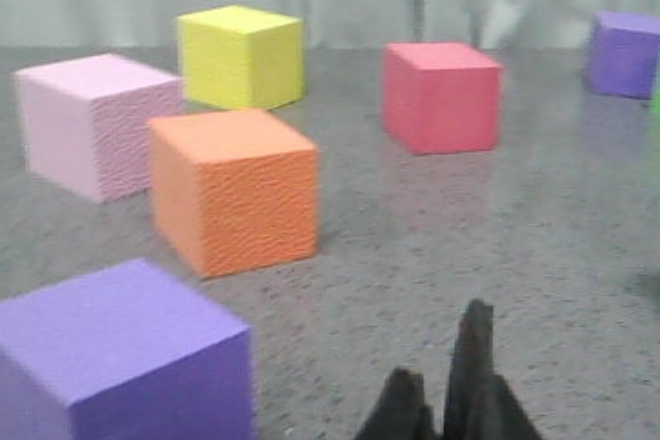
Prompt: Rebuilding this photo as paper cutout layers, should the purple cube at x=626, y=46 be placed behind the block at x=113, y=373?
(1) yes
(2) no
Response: 1

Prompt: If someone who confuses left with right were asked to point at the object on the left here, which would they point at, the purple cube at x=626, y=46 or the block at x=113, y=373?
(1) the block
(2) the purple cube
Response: 2

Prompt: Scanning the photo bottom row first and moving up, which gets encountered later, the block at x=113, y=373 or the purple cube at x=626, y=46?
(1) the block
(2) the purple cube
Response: 2

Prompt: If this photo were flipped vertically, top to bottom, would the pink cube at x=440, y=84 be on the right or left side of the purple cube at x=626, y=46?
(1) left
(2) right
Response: 1

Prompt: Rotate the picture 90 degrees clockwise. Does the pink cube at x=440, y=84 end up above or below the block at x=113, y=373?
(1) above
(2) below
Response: 2

